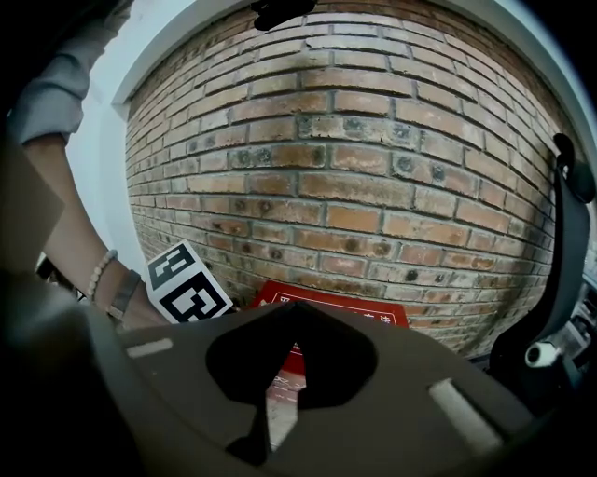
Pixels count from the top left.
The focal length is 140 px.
> How far away from the viewer does the surface at (x=382, y=314) sit?
Options: 16.2 cm | 27.0 cm | 44.9 cm
27.0 cm
> How far back is the surface at (x=234, y=210) relative to the surface at (x=372, y=305), as seen by the camera?
Options: 14.5 cm | 22.4 cm | 9.3 cm | 6.0 cm
6.0 cm
> Checking: how far is the surface at (x=382, y=314) from the surface at (x=372, y=305)?
Options: 3.3 cm | 7.1 cm
3.3 cm
> What's the depth of the surface at (x=246, y=319) in this frame?
Options: 6.6 cm | 12.2 cm | 2.0 cm | 3.6 cm
6.6 cm
> Depth reading at the surface at (x=223, y=122)?
Options: 100.2 cm | 53.1 cm | 28.2 cm | 188.8 cm
28.2 cm
> What's the depth of the surface at (x=388, y=309) in this frame?
Options: 52.8 cm | 99.3 cm | 28.1 cm
28.1 cm
